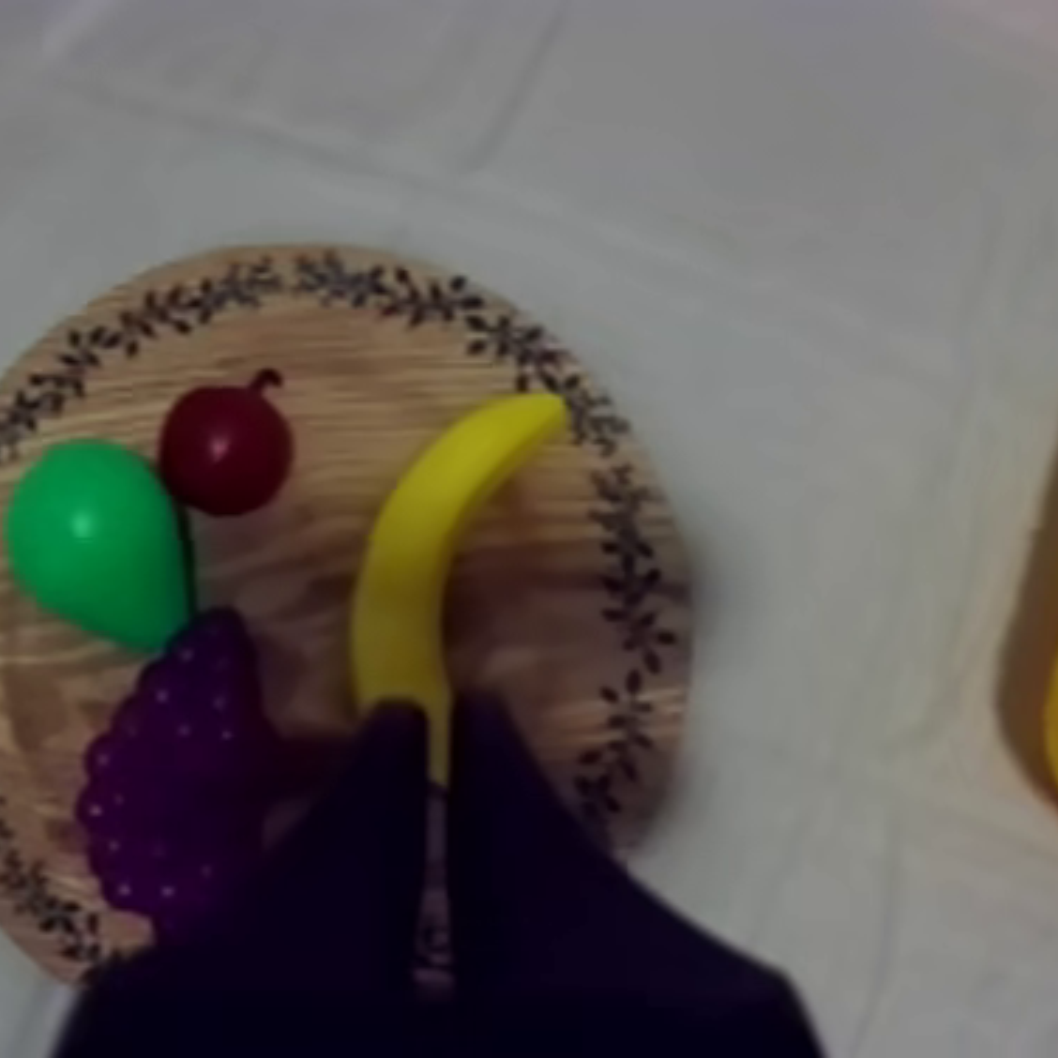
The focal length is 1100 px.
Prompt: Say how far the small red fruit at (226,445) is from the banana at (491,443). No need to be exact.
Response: 4 inches

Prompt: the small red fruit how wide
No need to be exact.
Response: 2 inches

